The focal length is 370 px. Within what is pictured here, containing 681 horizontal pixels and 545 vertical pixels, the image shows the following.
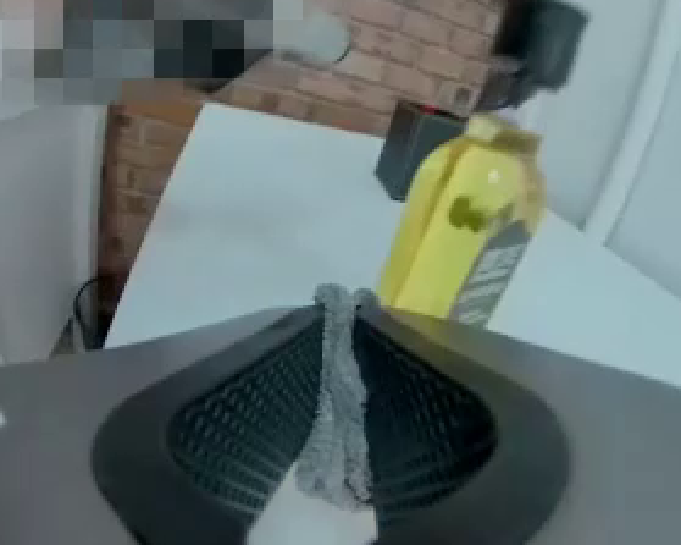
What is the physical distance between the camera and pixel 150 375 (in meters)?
0.075

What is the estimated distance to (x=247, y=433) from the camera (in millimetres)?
89

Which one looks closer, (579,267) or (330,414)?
(330,414)

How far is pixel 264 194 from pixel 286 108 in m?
0.414

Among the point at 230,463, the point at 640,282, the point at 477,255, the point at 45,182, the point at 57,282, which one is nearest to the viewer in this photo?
the point at 230,463

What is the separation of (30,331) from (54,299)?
8.8 cm

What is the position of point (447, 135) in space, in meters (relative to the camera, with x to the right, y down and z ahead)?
(0.130, -0.157, 0.406)

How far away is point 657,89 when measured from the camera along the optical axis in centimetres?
38.3

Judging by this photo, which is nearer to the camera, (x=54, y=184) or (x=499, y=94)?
(x=499, y=94)

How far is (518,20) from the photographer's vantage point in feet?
0.308

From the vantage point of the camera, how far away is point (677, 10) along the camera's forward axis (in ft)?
1.042

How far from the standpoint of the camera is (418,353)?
90 millimetres

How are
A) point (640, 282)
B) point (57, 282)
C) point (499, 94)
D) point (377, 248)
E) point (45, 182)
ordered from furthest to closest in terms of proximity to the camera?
point (57, 282)
point (45, 182)
point (640, 282)
point (377, 248)
point (499, 94)

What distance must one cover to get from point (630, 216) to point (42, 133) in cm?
92.1

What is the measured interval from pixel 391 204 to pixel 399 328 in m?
0.355

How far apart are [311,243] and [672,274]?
48.4 centimetres

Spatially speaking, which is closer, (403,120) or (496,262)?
(496,262)

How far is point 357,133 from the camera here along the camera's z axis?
68.7 cm

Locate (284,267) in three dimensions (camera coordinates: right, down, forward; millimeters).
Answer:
(-42, -3, 285)

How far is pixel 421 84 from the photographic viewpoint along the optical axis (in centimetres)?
71.1

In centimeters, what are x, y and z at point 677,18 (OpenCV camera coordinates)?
(49.6, -31.1, 32.2)

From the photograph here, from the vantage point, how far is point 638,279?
42.4 centimetres

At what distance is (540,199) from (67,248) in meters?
0.807
